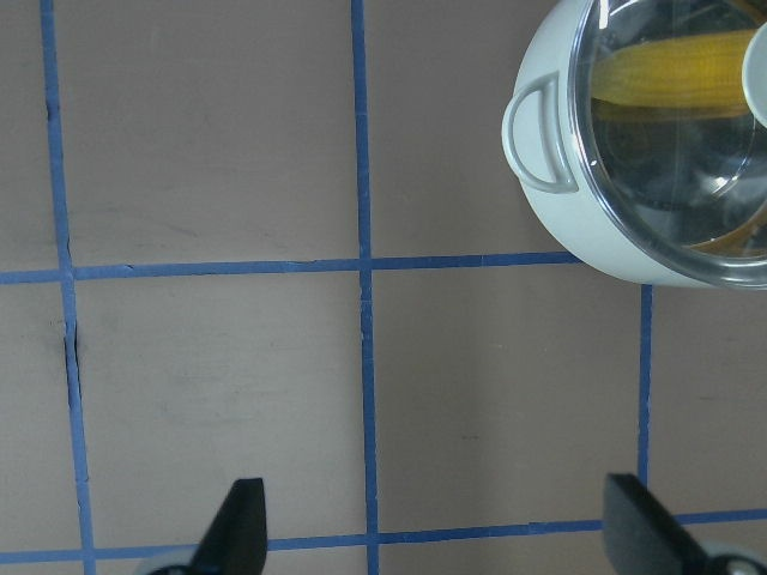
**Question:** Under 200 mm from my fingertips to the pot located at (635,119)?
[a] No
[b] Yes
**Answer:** a

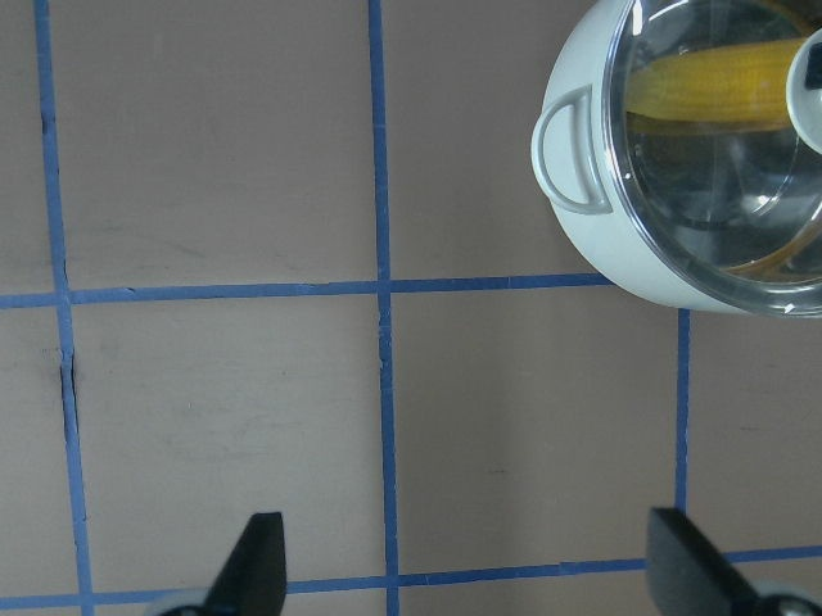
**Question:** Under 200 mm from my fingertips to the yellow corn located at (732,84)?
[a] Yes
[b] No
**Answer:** b

